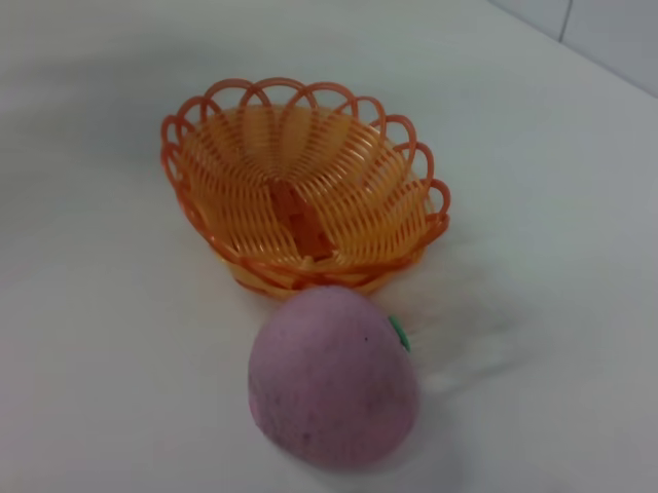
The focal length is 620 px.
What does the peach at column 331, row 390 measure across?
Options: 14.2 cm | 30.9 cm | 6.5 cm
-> 6.5 cm
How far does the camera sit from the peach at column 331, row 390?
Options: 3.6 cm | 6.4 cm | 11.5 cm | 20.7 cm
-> 20.7 cm
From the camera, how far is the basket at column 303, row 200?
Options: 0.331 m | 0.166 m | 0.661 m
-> 0.331 m
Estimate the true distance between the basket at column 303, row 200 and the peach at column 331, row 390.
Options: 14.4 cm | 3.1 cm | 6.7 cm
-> 14.4 cm
